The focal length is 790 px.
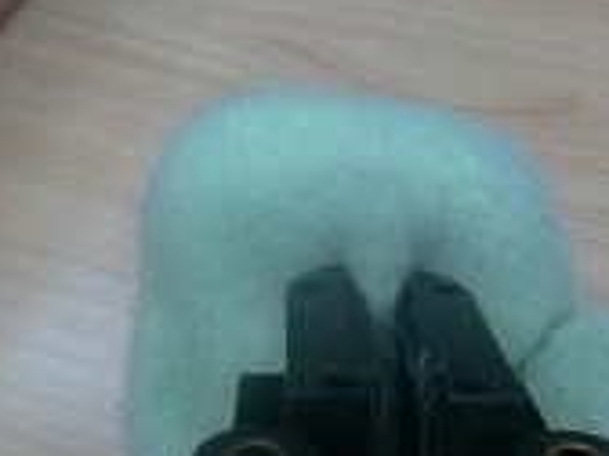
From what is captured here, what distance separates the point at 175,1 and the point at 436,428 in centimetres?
22.7

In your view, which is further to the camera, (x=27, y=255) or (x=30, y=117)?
(x=30, y=117)

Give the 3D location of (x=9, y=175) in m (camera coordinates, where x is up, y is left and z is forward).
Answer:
(0.015, 0.086, 0.231)

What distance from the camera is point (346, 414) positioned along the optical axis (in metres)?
0.075

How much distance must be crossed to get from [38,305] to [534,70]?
162 millimetres

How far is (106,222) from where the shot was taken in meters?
0.219

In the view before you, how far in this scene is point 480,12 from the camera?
26.5 centimetres

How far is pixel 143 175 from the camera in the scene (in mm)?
228

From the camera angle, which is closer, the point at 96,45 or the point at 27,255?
the point at 27,255

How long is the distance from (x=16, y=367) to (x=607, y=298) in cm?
14.9

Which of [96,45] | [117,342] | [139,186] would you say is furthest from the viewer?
[96,45]

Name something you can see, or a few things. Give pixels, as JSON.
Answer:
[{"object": "pale green mitten", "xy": [342, 211]}]

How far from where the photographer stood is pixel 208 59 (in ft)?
0.842

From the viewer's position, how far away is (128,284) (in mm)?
206

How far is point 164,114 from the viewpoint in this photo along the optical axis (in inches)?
9.56

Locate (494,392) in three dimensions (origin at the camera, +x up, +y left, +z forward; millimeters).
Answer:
(-16, -18, 76)

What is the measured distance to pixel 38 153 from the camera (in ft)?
0.770

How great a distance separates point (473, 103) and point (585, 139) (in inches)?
1.34
